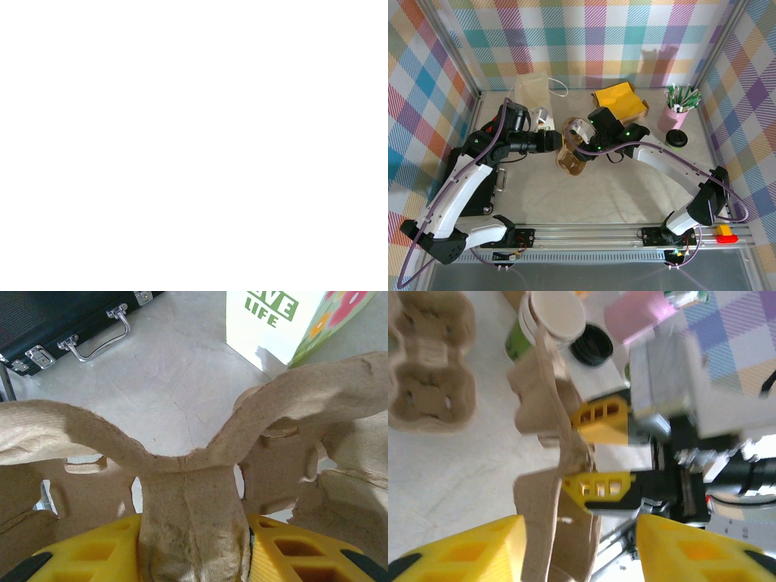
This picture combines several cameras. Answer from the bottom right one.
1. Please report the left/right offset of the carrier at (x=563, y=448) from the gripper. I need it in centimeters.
Just about 1.0 cm left.
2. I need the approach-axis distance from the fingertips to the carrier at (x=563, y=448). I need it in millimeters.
Roughly 76 mm.
